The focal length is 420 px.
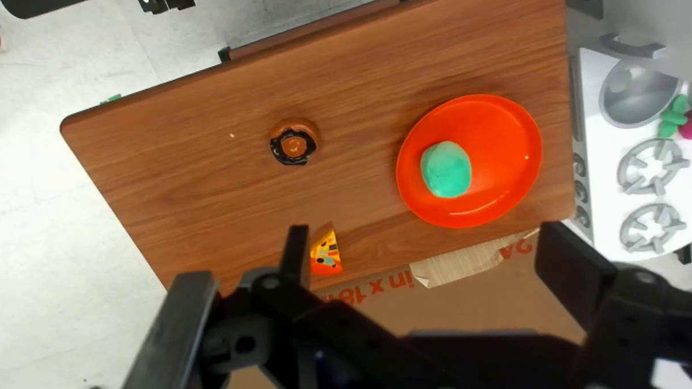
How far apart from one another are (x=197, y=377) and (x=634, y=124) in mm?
1099

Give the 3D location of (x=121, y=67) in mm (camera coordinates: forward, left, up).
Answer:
(1158, 613, 346)

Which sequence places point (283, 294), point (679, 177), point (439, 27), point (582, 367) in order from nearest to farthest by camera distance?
point (582, 367), point (283, 294), point (439, 27), point (679, 177)

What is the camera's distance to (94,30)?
1.105m

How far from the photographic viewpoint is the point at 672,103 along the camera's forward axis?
0.919 meters

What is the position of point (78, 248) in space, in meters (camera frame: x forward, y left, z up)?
(1.416, 0.893, -0.181)

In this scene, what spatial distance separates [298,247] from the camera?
0.455 ft

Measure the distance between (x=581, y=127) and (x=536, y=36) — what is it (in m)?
0.561

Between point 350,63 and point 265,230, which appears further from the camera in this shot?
point 265,230

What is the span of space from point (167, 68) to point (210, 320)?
122.2 cm

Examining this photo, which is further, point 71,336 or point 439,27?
point 71,336

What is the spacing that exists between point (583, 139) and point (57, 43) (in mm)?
1336

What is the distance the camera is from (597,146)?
96.2 centimetres

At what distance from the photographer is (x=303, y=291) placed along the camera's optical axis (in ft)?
0.372

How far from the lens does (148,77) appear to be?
1.176 m

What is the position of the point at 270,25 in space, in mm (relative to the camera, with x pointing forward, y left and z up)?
(1135, 203, 456)

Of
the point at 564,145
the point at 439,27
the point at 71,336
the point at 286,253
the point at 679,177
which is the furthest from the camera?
the point at 71,336

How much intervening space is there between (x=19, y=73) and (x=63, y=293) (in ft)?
2.532

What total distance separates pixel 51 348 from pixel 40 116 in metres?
0.942

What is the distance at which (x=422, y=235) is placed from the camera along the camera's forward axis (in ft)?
2.000

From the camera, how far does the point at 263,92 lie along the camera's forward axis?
19.39 inches

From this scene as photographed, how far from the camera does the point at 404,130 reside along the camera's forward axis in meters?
0.530

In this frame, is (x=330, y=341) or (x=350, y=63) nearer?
(x=330, y=341)
